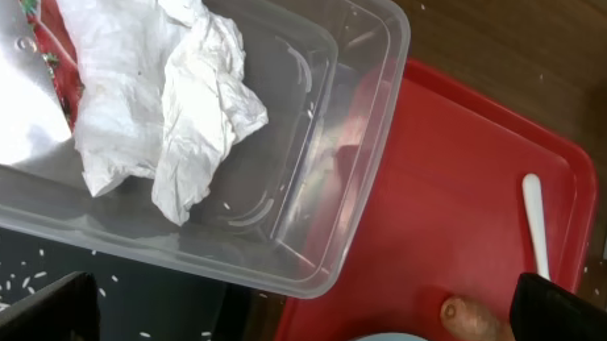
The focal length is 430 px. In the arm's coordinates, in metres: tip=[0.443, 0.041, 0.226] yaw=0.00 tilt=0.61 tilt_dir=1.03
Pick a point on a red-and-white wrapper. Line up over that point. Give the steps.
Red-and-white wrapper: pixel (50, 30)
Where the gripper would land: (198, 205)
Offset right in the image ~ -0.097 m
Offset up in the image ~ 0.113 m
Image right, in the arm's axes = (cos(yaw), sin(yaw)) = (cos(0.00), sin(0.00)) = (1.000, 0.000)
Image up, in the arm's axes = (-sin(yaw), cos(yaw)) = (0.000, 1.000)
Move = offset right * image right + offset up * image up = -0.097 * (1.000, 0.000) + 0.113 * (0.000, 1.000) = (-0.097, 0.113) m
Goal = tip + move = (0.443, 0.041) + (-0.097, 0.113) = (0.346, 0.154) m
Distance to move = sqrt((-0.097)**2 + 0.113**2) = 0.149 m
Already lined up (within 0.02 m)? 0.149 >= 0.02, so no
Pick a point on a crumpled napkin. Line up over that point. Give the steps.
Crumpled napkin: pixel (169, 90)
Where the gripper would land: (198, 205)
Offset right in the image ~ -0.024 m
Offset up in the image ~ 0.079 m
Image right, in the arm's axes = (cos(yaw), sin(yaw)) = (cos(0.00), sin(0.00)) = (1.000, 0.000)
Image up, in the arm's axes = (-sin(yaw), cos(yaw)) = (0.000, 1.000)
Move = offset right * image right + offset up * image up = -0.024 * (1.000, 0.000) + 0.079 * (0.000, 1.000) = (-0.024, 0.079) m
Goal = tip + move = (0.443, 0.041) + (-0.024, 0.079) = (0.419, 0.120) m
Distance to move = sqrt((-0.024)**2 + 0.079**2) = 0.083 m
Already lined up (within 0.02 m)? 0.083 >= 0.02, so no
